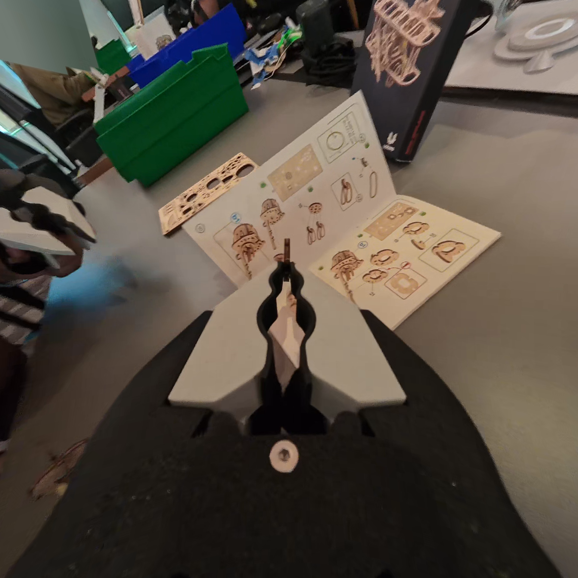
- Checking: how far is the open instruction booklet seen at (338, 225) from my camera right now?
- 8.4 in
- What's the camera depth reading for pixel (60, 191)?
- 10.3 in
- What is the depth value of pixel (417, 220)?
- 7.7 in
- checking depth order, pixel (457, 320) or pixel (51, 520) nearer the camera?
- pixel (51, 520)
- does pixel (234, 101) exceed 30 in in distance from the camera
- no
- the depth at pixel (326, 17)?
- 15.7 in
